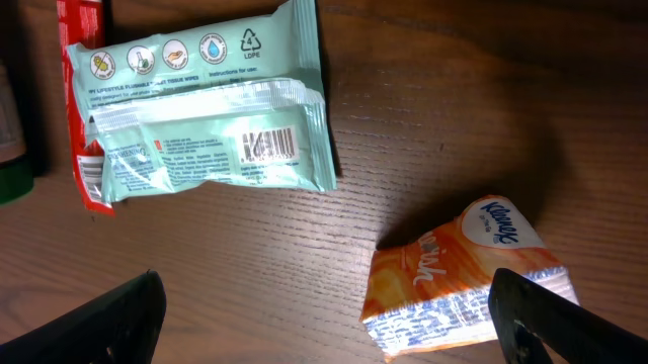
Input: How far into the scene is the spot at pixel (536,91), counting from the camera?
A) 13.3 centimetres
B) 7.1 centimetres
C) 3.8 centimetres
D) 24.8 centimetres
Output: A
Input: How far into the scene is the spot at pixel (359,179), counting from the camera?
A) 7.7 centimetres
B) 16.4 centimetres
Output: B
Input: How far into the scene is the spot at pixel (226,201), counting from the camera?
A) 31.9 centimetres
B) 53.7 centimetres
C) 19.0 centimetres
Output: C
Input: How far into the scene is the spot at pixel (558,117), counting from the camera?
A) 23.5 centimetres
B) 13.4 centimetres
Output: B
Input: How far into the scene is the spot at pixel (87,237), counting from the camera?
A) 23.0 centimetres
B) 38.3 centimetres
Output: A
